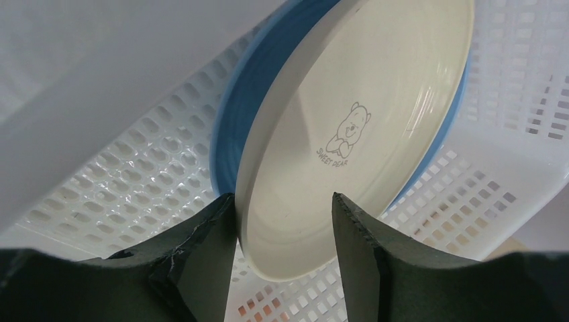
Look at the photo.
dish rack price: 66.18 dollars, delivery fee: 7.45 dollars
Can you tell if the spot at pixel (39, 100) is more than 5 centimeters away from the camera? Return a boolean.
True

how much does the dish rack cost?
the dish rack costs 66.18 dollars.

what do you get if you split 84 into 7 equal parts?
12 in each part

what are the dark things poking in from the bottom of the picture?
the gripper's black fingers

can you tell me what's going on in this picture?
a black gripper is reaching around a cream-coloured dish with a little bear drawing on it, which sits against a blue one in a white container full of holes.

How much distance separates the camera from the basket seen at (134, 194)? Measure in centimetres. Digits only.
17.5

